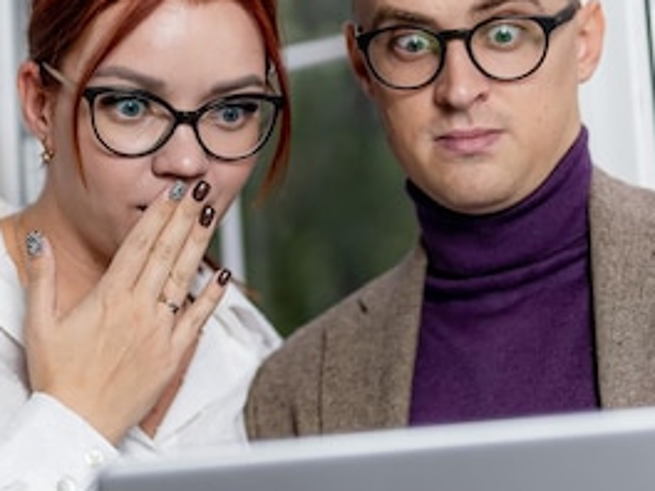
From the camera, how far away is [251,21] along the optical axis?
1.80 meters

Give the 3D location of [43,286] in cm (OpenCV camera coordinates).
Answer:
(-26, 4, 173)

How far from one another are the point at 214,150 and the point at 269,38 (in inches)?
5.1

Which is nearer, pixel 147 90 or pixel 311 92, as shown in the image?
pixel 147 90

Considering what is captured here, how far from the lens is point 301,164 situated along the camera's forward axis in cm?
224

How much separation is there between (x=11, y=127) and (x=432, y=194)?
0.85 meters

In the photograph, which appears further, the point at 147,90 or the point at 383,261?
the point at 383,261

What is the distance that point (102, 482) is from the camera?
3.47ft

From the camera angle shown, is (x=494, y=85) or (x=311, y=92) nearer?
(x=494, y=85)

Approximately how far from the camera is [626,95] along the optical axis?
1.95 metres

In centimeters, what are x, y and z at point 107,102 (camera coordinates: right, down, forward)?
(-20, -13, 174)

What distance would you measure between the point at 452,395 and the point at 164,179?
13.0 inches

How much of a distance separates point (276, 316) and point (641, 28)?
58cm

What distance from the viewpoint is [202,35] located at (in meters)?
1.75

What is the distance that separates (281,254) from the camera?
2266 millimetres

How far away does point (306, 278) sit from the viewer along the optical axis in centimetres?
225

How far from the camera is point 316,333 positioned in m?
1.91

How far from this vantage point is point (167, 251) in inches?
67.9

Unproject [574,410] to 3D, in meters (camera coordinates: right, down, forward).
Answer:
(0.22, 0.15, 1.69)

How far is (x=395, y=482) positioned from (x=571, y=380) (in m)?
0.73

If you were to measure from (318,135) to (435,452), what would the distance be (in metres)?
1.26
